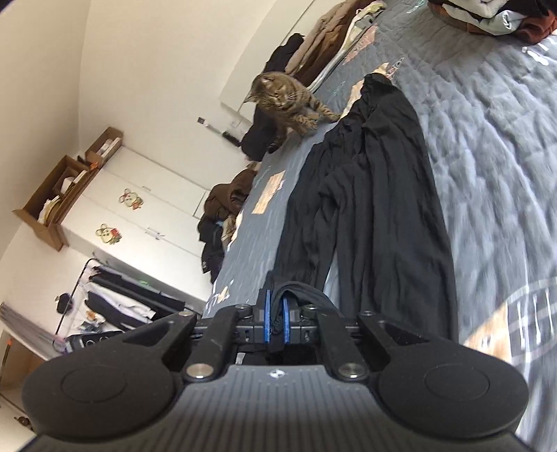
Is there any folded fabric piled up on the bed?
Yes, at the upper right.
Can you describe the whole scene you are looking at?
I'm looking at a tilted view of a bedroom, with a dark garment spread out on a grey patterned bedcover just beyond my black gripper. An animal with striped brown fur is at the far edge of the bed near some dark clothes, and there is a pile of folded fabric at the upper right. In the background are white panels, a wooden shelf or drawer with things in it, and some hanging or stacked clothes.
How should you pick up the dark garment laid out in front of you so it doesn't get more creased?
Grip it gently at two spread-out points, such as both ends of one edge, and lift it slowly so the fabric hangs straight.
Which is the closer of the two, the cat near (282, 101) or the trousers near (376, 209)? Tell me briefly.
The trousers is nearer the lens.
